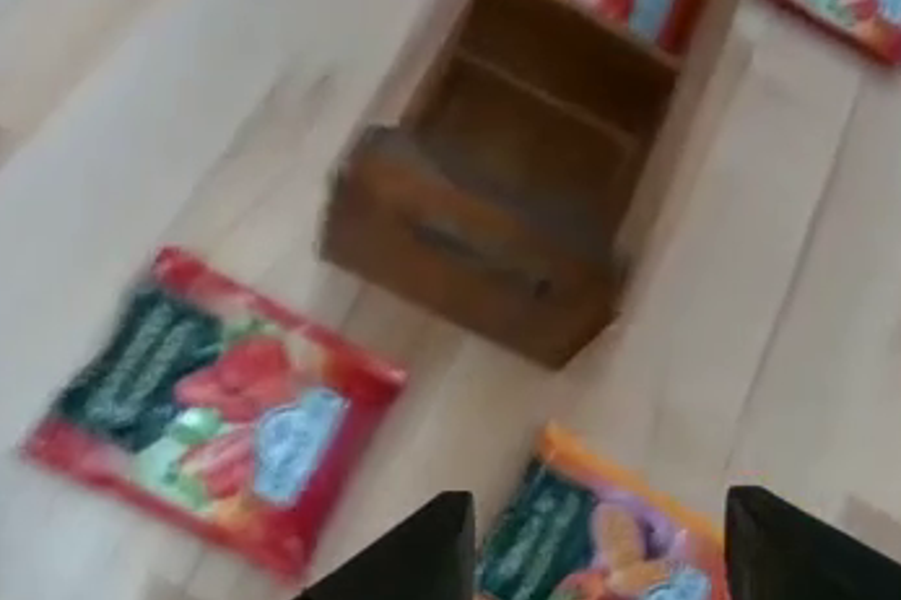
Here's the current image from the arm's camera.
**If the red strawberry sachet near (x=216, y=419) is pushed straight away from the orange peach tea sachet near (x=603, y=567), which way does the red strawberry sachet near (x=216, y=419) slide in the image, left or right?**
Left.

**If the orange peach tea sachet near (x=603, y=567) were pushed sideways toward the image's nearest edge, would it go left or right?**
Right.

